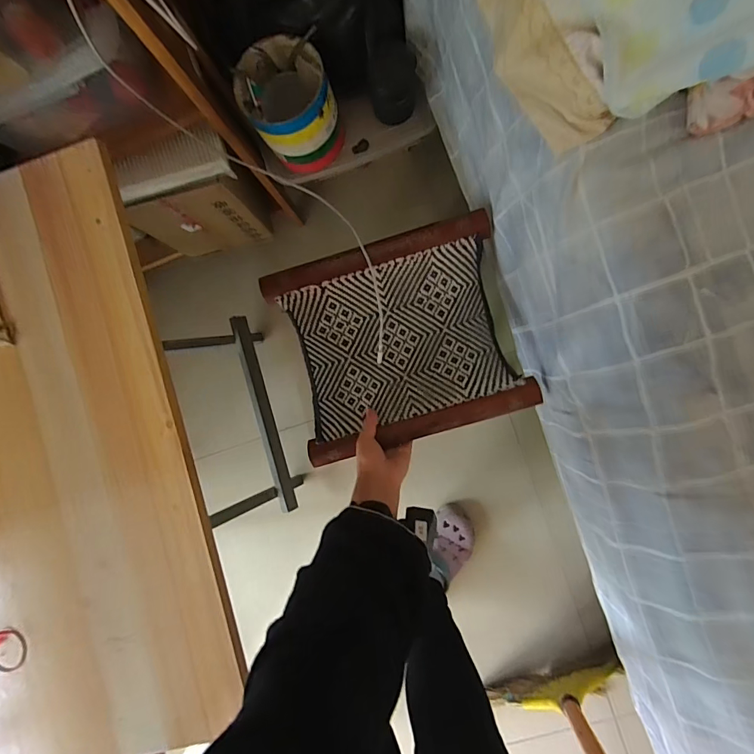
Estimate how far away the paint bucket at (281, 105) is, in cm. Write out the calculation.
Endpoints: (264, 38), (313, 172)
Actual span ~ 20.8 cm
Apparent span = sqrt((313 - 264)**2 + (172 - 38)**2) = 143 px
Focal length ~ 420 px
Distance from the camera = focal length * actual span / apparent span = 420 * 20.8 / 143 = 61.1 cm
